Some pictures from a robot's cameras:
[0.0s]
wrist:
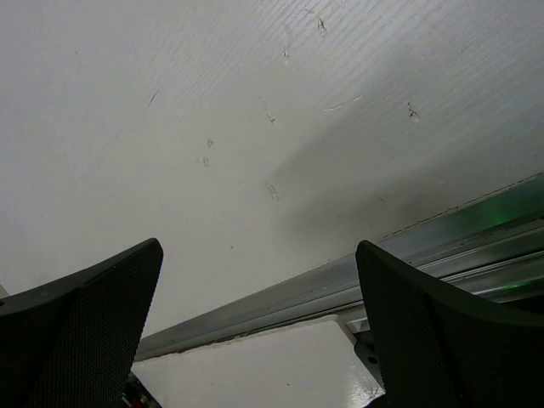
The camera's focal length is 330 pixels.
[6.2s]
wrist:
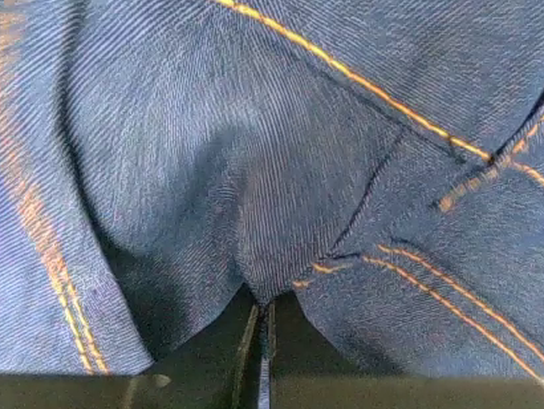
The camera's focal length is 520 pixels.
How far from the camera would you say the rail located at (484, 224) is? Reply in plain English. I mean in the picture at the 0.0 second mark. Looking through the camera, the rail located at (484, 224) is about 0.151 m away.
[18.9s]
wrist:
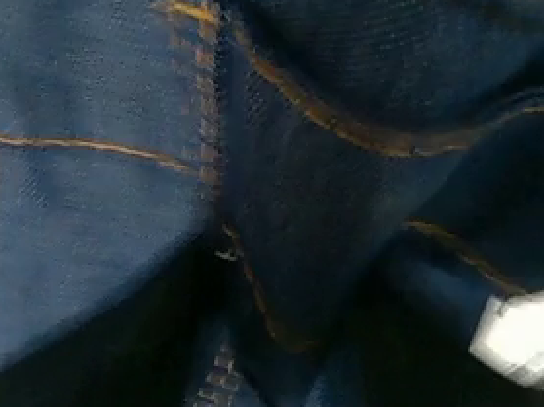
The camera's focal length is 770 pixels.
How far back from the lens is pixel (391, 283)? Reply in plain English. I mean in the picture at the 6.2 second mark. The estimated depth of pixel (391, 283) from the camera is 0.140 m.
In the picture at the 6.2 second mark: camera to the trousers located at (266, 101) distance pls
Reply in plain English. The image puts the trousers located at (266, 101) at a depth of 0.123 m.
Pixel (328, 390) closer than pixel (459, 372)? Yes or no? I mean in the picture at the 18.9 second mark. No.
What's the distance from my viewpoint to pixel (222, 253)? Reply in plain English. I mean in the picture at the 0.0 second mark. The z-distance from the camera to pixel (222, 253) is 0.257 m.
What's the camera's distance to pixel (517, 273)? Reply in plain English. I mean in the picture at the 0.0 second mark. The range from the camera to pixel (517, 273) is 0.155 m.
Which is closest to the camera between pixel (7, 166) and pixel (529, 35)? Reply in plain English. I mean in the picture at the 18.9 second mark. Depth-wise, of pixel (7, 166) and pixel (529, 35), the nearer is pixel (529, 35).
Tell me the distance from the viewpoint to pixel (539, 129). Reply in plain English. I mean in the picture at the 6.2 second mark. The distance from the camera to pixel (539, 129) is 0.127 m.
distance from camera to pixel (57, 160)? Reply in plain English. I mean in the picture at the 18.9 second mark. From where the picture was taken, pixel (57, 160) is about 0.139 m away.
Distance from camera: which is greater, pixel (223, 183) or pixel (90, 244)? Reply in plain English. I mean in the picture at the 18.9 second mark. Given pixel (223, 183) and pixel (90, 244), the farther one from the lens is pixel (90, 244).
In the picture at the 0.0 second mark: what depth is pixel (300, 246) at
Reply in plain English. Pixel (300, 246) lies at roughly 0.213 m from the camera.
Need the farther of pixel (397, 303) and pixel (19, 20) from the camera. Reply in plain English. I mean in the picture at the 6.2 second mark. Of the two, pixel (397, 303) and pixel (19, 20), the farther is pixel (397, 303).
